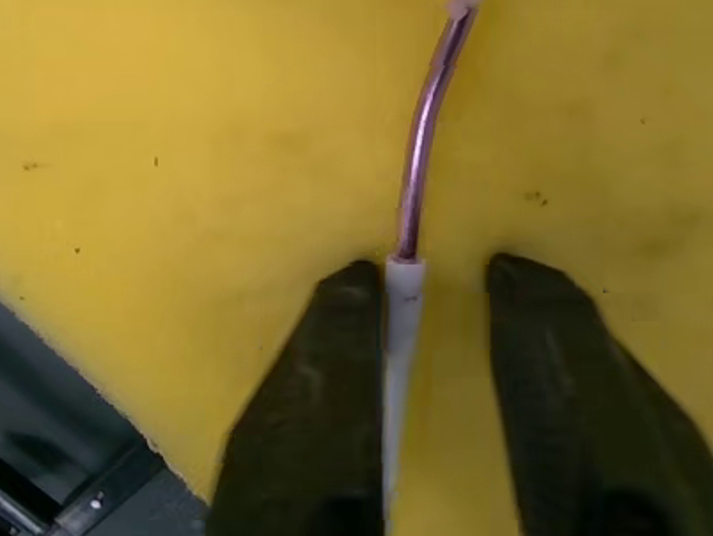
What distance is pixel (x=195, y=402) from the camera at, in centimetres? 10.7 cm
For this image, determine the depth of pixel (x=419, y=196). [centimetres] 9.0 cm
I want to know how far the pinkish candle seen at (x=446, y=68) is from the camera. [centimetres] 8.8 cm
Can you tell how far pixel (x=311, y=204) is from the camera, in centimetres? 9.6 cm
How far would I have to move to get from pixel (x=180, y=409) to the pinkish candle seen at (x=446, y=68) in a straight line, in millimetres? 64 mm
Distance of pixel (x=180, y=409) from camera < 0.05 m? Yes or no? No
